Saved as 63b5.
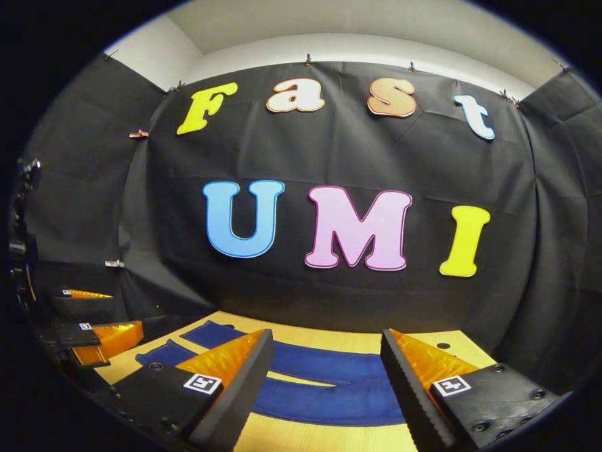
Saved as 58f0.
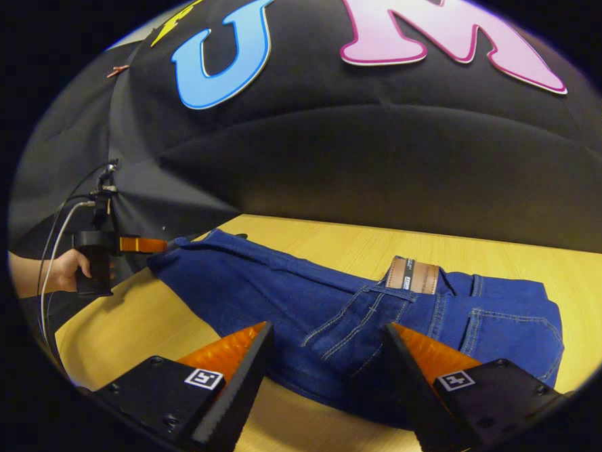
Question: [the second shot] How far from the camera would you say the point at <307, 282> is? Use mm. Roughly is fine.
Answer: Roughly 289 millimeters

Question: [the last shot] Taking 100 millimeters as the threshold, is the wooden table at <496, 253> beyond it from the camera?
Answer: Yep

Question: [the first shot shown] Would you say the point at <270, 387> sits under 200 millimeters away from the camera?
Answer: Nope

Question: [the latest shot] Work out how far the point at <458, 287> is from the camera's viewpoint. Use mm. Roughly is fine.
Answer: Roughly 196 millimeters

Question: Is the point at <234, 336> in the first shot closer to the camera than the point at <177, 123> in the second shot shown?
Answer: Nope

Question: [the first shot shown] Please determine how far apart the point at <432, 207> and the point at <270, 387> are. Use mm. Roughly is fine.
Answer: Roughly 775 millimeters

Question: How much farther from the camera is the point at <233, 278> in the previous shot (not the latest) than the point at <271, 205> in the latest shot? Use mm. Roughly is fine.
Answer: 253 millimeters

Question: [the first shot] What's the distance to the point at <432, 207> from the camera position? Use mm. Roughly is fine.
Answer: Roughly 627 millimeters

